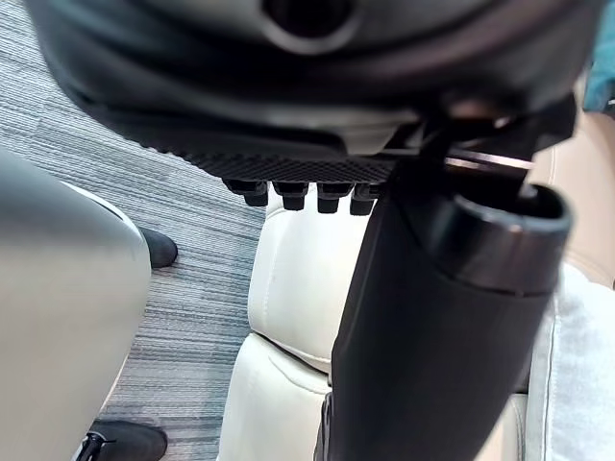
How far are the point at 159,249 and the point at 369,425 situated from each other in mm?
532

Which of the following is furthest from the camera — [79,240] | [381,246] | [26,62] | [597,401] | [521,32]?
[26,62]

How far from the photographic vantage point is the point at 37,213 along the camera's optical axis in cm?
12.5

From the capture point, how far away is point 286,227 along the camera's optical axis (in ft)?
1.260

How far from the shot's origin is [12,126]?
1.474 ft

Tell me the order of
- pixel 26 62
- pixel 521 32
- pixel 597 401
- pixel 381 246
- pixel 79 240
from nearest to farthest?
pixel 521 32, pixel 381 246, pixel 79 240, pixel 597 401, pixel 26 62

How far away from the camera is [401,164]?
60mm

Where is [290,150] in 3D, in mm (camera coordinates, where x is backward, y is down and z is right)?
(-57, -19, -6)

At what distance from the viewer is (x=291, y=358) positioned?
0.325 meters

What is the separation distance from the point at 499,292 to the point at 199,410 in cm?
65.9

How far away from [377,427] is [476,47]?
0.073 metres

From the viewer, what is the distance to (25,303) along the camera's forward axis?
0.388 feet

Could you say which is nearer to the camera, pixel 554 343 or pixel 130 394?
pixel 554 343

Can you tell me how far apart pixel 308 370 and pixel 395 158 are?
0.901 feet

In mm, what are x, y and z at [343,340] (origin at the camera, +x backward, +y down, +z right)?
(-74, 24, 6)

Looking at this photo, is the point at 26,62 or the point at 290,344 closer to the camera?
the point at 290,344

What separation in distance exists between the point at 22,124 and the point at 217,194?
320 millimetres

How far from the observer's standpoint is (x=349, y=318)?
71mm

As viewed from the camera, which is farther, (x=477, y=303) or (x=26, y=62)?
(x=26, y=62)

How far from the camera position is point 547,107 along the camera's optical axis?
0.047 m

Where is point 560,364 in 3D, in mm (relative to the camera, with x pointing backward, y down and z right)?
(-318, 132, 270)

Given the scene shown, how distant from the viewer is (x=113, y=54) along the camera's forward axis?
0.042m

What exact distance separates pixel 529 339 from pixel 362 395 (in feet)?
0.119
